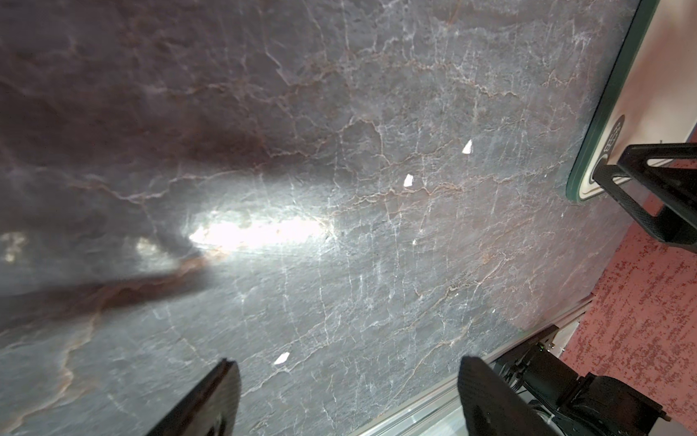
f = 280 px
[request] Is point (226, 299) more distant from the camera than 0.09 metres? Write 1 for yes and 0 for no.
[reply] 1
